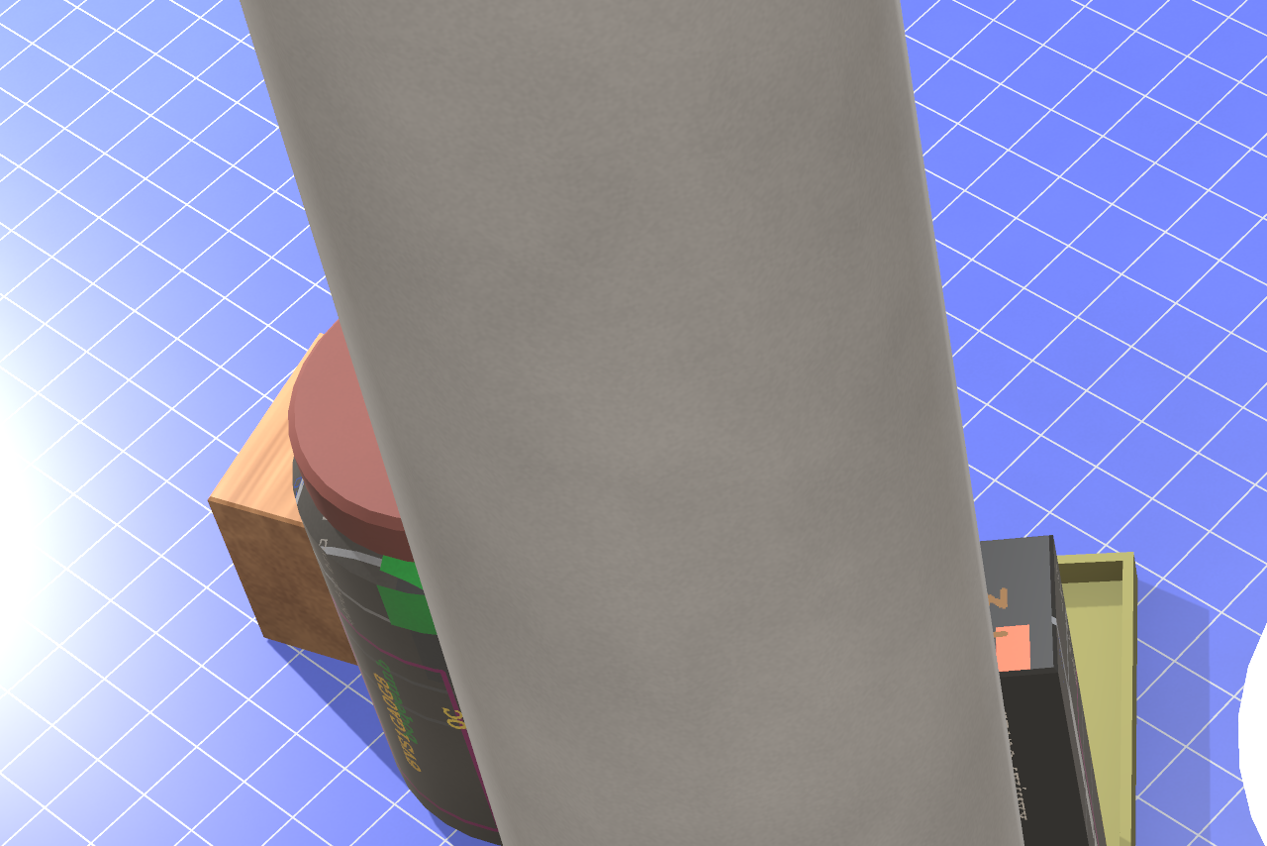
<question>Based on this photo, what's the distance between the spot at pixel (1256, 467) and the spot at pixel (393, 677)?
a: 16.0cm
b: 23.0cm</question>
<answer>b</answer>
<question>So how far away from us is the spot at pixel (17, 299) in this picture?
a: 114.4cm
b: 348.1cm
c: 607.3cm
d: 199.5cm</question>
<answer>a</answer>
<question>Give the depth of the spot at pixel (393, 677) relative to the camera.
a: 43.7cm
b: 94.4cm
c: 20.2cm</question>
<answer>b</answer>
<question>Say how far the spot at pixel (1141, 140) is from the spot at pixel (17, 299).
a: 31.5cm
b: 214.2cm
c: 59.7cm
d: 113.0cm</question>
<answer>a</answer>
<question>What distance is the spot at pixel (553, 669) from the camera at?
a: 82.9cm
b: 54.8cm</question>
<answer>b</answer>
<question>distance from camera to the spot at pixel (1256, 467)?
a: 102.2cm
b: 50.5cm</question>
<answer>a</answer>
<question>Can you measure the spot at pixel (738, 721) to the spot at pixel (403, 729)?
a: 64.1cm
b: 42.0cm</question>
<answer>b</answer>
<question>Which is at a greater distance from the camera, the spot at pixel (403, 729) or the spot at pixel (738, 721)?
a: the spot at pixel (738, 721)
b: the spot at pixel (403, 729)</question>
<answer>b</answer>
